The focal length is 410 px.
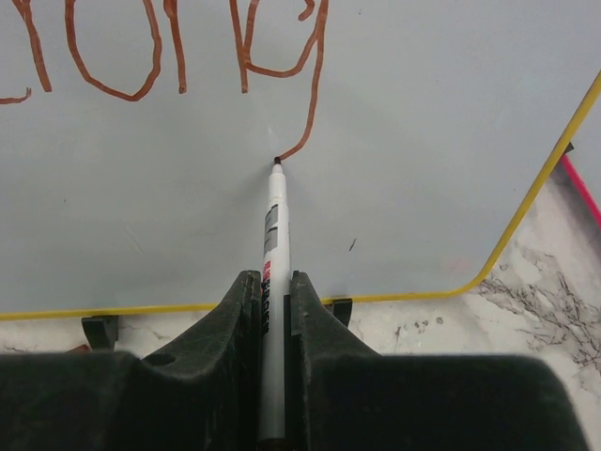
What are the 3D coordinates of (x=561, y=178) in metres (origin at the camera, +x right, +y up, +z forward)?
(0.227, 0.041, 0.357)

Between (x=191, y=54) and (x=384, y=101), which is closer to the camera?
(x=191, y=54)

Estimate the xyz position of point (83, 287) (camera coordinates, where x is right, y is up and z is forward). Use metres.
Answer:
(-0.129, -0.037, 0.238)

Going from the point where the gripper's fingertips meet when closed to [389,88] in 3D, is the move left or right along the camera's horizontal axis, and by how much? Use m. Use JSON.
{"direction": "right", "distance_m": 0.047}

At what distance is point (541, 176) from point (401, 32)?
0.12 metres

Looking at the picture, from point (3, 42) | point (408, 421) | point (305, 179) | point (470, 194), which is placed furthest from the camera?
point (470, 194)

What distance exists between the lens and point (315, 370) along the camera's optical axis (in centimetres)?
3.3

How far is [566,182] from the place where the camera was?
357mm

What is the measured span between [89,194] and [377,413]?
20.1 centimetres

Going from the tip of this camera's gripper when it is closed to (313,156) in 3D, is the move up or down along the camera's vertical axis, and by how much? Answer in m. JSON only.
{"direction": "up", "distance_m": 0.053}

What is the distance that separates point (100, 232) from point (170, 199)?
44mm

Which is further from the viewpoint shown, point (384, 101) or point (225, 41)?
point (384, 101)

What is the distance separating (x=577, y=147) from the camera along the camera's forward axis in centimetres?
32.6

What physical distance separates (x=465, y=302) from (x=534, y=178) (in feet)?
0.42

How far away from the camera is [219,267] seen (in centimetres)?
24.2

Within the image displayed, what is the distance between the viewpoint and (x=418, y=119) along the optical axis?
192 mm

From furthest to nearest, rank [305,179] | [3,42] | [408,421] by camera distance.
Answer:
[305,179] > [3,42] > [408,421]

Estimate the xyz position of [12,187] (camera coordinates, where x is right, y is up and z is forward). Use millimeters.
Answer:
(-136, 18, 188)

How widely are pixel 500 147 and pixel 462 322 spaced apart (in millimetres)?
163

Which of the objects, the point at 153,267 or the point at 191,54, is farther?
the point at 153,267

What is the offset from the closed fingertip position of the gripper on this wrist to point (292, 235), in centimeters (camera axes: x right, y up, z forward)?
(0.3, 1.4, 8.3)

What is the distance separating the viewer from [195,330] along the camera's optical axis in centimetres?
9.0

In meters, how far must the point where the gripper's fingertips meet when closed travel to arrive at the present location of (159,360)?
0.08

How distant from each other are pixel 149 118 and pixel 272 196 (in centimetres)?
6.4

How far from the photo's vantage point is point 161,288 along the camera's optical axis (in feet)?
0.81

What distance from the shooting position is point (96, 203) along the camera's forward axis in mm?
201

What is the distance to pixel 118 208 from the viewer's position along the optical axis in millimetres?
204
